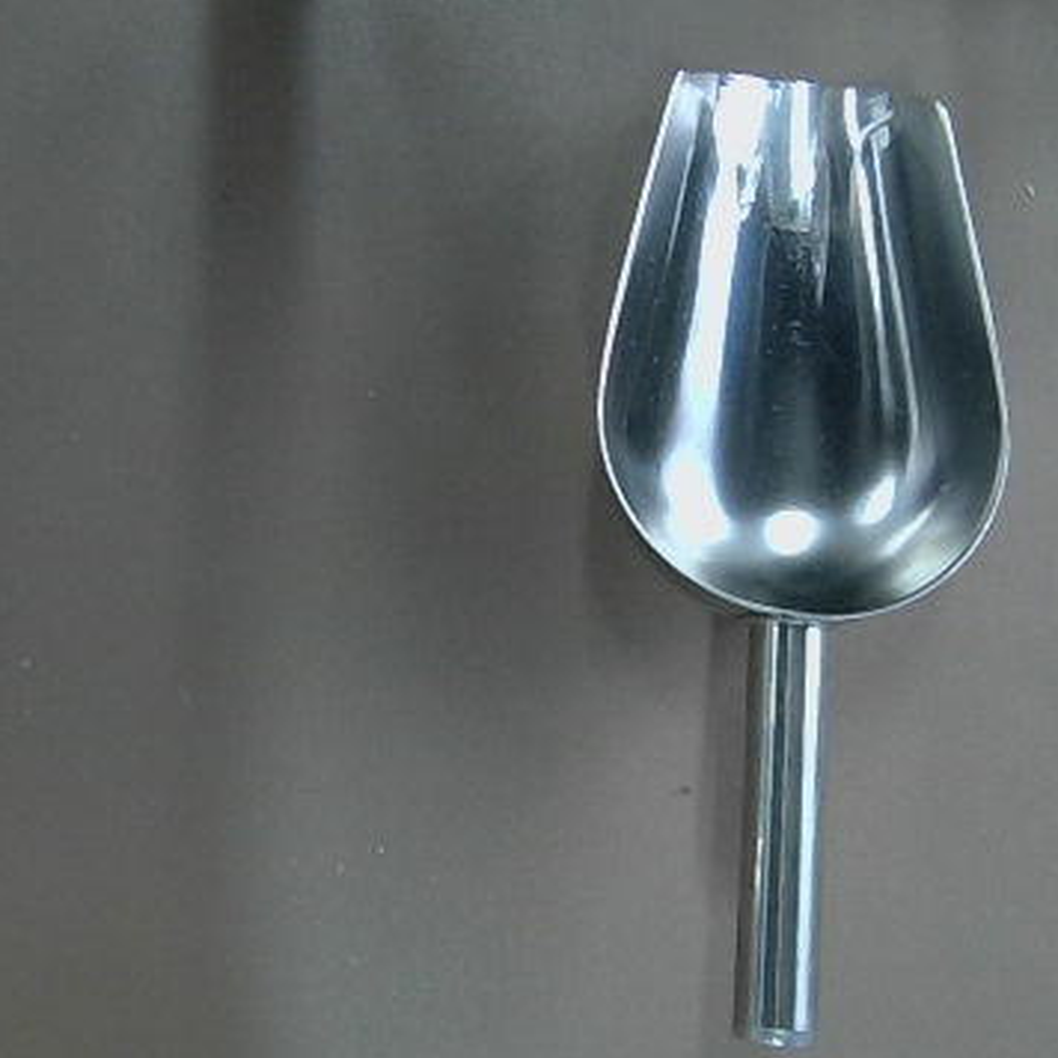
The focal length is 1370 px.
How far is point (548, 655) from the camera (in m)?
0.353
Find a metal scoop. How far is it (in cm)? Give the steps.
Position in the image: (797, 399)
Edges: (803, 81), (803, 1041)
Apparent size = 1041 - 81 = 960 px
True size: about 23.2 cm
Distance from the camera = focal length * true size / apparent size = 1370 * 23.2 / 960 = 33.1 cm
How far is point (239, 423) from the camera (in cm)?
34.9
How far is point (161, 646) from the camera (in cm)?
34.7
